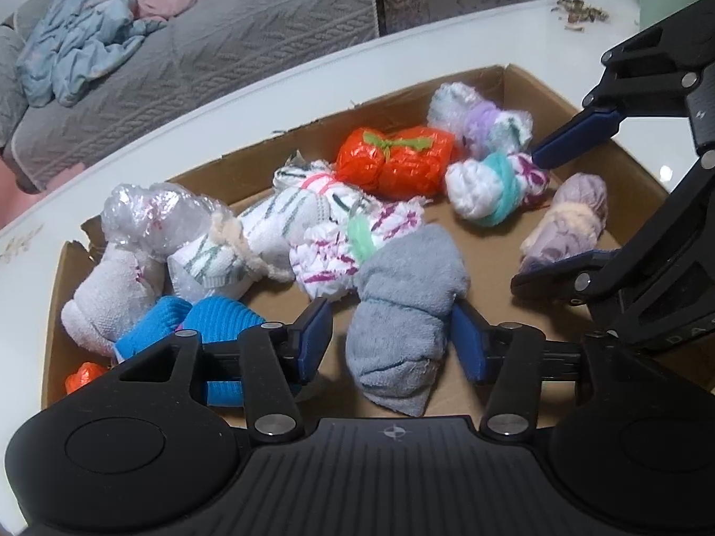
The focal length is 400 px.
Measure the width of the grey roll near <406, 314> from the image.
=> 3.7 centimeters.
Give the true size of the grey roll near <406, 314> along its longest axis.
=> 8.0 centimeters.
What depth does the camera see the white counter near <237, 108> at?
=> 34.3 centimeters.
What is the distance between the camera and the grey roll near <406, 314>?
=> 14.7 centimeters.
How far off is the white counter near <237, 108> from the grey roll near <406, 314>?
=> 28.6 centimeters.
